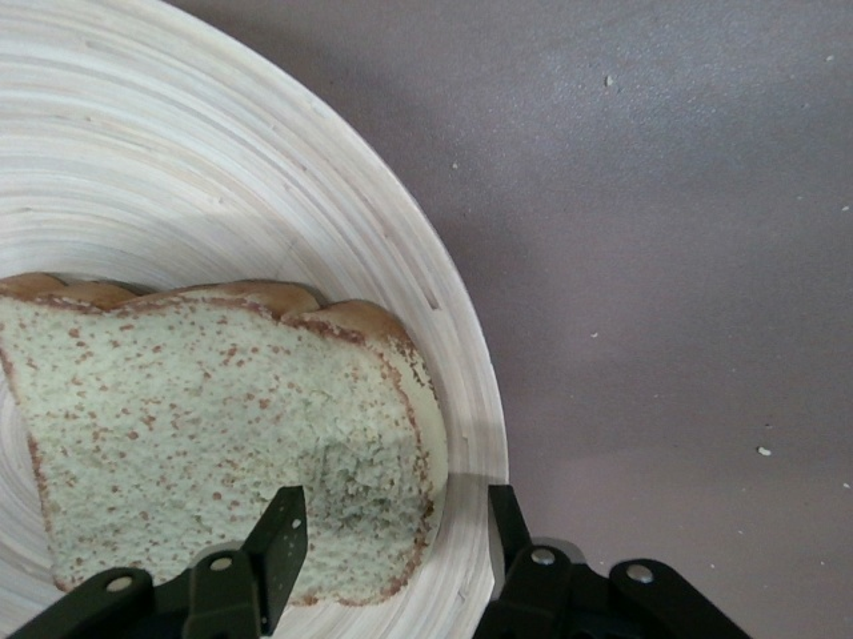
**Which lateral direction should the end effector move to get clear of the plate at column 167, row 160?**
right

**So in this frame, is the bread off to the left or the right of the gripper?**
left

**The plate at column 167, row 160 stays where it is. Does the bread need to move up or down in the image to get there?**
up

